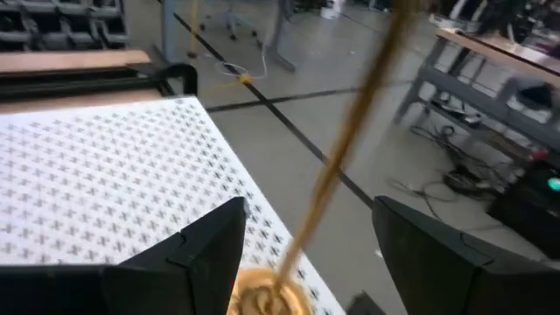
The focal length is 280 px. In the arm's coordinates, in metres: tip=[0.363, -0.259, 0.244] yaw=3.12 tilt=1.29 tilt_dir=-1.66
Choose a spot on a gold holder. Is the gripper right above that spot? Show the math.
Gold holder: at (251, 302)
Going straight down, the gripper lands at: (307, 212)
Gap right in the image ≈ -0.010 m
Gap up in the image ≈ 0.007 m, after correcting for the viewing angle (in raw pixels, the point is below the landing spot)
Image right, in the arm's axes = (cos(yaw), sin(yaw)) = (cos(3.12), sin(3.12)) = (-1.000, 0.022)
Image up, in the arm's axes = (-sin(yaw), cos(yaw)) = (-0.022, -1.000)
Move = gap right * image right + gap up * image up = -0.010 * (-1.000, 0.022) + 0.007 * (-0.022, -1.000) = (0.010, -0.007) m
New position = tip + move = (0.363, -0.259) + (0.010, -0.007) = (0.373, -0.266) m
Length of the move = sqrt(0.010^2 + (-0.007)^2) = 0.012 m
Lined up (within 0.02 m)? 0.012 < 0.02, so yes
